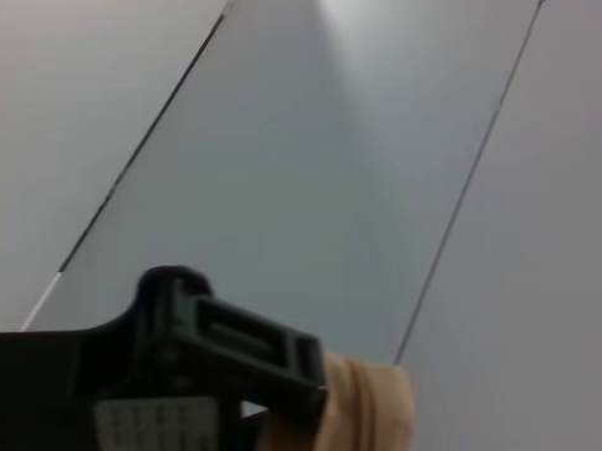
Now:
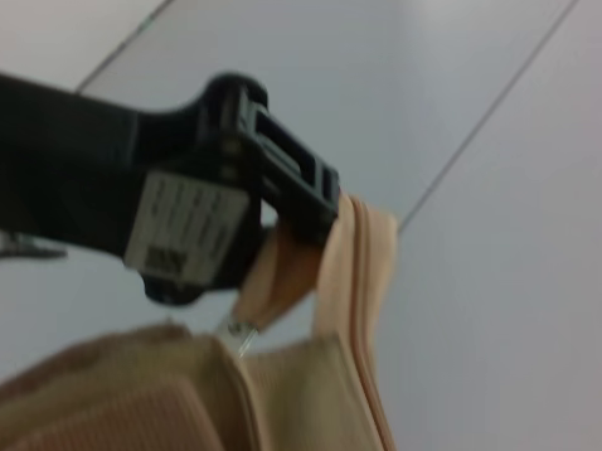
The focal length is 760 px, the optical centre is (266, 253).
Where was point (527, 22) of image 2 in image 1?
[489, 104]
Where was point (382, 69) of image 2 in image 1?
[360, 183]
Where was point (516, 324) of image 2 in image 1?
[568, 420]
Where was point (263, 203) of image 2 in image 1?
[241, 398]
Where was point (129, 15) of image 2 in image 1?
[106, 189]
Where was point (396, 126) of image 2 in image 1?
[388, 236]
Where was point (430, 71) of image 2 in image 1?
[407, 173]
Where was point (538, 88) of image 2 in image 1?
[519, 166]
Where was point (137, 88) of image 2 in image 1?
[128, 257]
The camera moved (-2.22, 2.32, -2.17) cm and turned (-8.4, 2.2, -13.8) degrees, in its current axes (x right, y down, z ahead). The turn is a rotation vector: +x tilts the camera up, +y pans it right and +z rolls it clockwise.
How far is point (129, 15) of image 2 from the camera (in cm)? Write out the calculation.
Match in image 1: (106, 189)
Lens distortion: small
Without the rotation = (106, 189) rotated by (8.4, -2.2, 13.8) degrees = (105, 33)
Disparity in x = 105 - 129 = -24 px
Pixels from centre = 105 - 266 = -161 px
Depth = (focal length · move right - pixels from centre · move ahead) / disparity = (760 · (-2.22) - (-161) · (-2.17)) / (-24) = (-1687.2 - 349.37) / (-24) = -2036.57 / (-24) = 84.9 cm
